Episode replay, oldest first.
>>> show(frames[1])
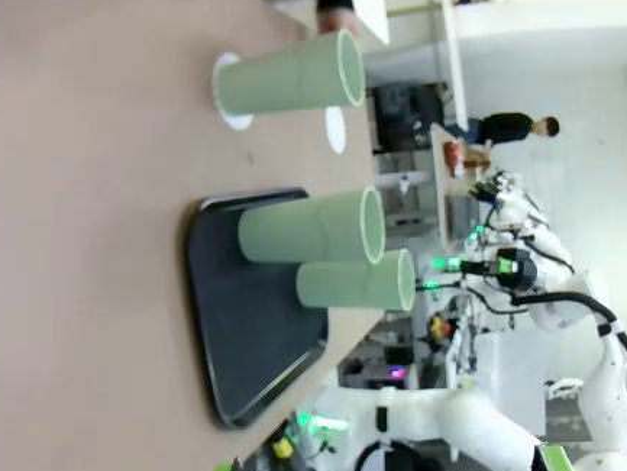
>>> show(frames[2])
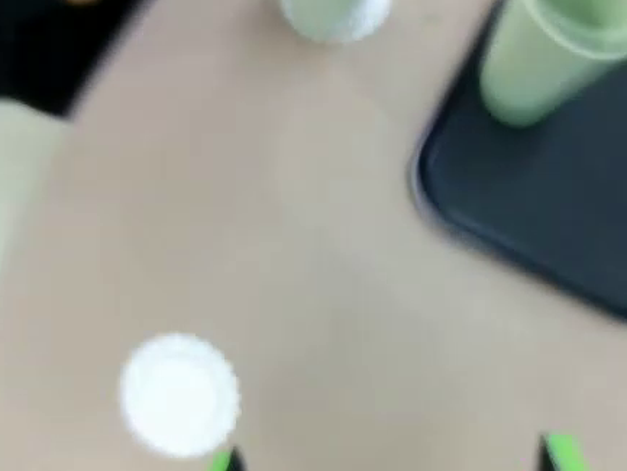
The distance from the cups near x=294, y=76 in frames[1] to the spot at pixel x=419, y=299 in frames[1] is 193.1 centimetres.
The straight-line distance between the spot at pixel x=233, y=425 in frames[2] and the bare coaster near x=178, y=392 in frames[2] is 5.3 centimetres.
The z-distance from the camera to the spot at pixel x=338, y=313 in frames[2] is 40.9 centimetres.
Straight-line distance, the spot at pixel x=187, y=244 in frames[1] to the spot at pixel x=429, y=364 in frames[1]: 245.2 centimetres.
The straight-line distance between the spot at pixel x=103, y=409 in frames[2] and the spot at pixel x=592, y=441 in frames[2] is 42.0 centimetres.
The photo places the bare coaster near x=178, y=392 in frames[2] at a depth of 41.2 centimetres.
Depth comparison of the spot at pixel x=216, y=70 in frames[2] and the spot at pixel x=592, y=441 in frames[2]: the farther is the spot at pixel x=216, y=70 in frames[2].
